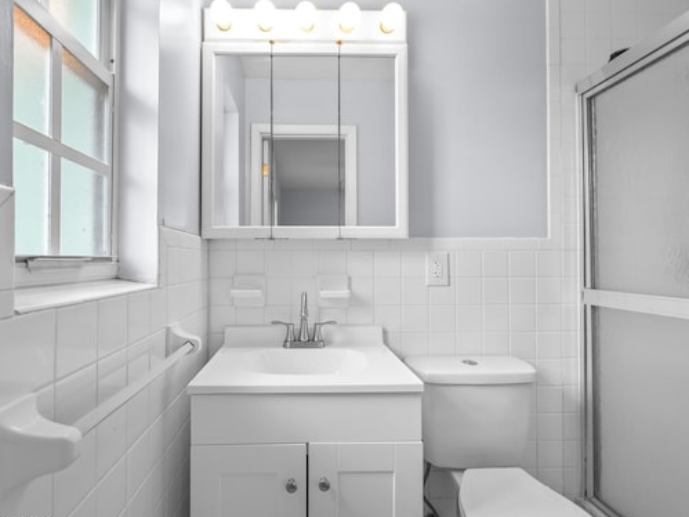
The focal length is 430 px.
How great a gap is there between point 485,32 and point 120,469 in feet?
5.93

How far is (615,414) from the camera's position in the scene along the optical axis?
5.14 feet

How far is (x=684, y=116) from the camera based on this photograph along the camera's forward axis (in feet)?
4.20

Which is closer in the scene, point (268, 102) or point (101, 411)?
point (101, 411)

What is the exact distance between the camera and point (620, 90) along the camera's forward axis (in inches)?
59.9

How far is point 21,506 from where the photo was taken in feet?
1.59

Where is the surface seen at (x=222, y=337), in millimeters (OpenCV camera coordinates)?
(-449, 291, 1531)

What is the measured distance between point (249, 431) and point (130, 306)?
0.46 m

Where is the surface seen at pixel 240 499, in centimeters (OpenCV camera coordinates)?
(-26, 60, 105)

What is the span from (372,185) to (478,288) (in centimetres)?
55

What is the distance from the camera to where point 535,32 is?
1.69m

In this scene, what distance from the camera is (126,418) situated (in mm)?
804

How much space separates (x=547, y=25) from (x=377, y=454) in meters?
1.66

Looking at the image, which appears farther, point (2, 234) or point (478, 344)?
point (478, 344)

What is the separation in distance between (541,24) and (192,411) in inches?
72.0

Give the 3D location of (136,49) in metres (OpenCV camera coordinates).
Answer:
(-0.51, -0.51, 0.99)

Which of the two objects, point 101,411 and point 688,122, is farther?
point 688,122

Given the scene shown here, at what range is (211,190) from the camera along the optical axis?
1.46 m

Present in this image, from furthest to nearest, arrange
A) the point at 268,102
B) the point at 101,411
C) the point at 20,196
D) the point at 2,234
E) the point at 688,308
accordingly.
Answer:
the point at 268,102
the point at 688,308
the point at 20,196
the point at 101,411
the point at 2,234

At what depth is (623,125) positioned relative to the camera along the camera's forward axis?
152cm

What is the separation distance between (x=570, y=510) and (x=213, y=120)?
1.59 meters

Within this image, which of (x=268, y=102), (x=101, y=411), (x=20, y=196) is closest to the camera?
(x=101, y=411)

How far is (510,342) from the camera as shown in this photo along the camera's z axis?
1.64 meters
